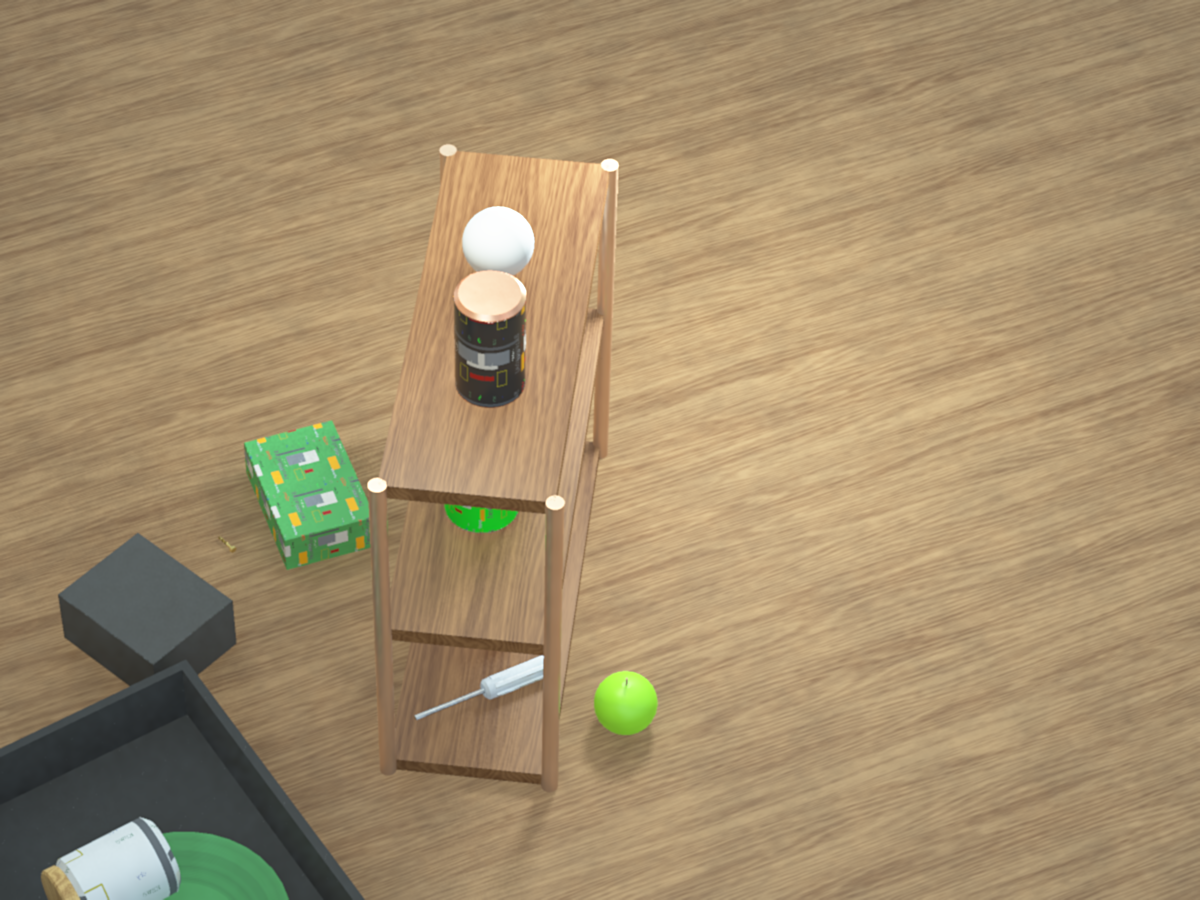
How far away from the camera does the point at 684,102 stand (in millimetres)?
4047

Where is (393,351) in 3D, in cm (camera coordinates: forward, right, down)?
(374.9, -23.2, -11.1)

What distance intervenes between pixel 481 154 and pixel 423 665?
527 millimetres

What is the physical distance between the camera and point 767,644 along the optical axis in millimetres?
3471

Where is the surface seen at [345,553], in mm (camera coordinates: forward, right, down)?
(3540, -270, 110)

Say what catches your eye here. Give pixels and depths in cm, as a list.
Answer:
- ball (498, 241): 317.4 cm

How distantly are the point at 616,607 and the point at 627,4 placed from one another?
98.5 cm

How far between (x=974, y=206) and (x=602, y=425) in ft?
1.990

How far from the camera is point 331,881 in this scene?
10.458ft

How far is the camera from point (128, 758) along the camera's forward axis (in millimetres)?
3348

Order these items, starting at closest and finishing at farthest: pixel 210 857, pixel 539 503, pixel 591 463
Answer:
pixel 539 503 < pixel 210 857 < pixel 591 463

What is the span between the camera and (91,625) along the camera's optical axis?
3.392 m

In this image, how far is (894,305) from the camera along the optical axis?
12.522 ft

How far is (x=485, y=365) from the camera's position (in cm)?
306.0

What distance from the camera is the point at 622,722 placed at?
335.0cm

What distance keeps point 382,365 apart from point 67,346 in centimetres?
35.5

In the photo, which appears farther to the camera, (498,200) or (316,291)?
(316,291)

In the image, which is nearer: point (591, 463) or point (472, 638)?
point (472, 638)
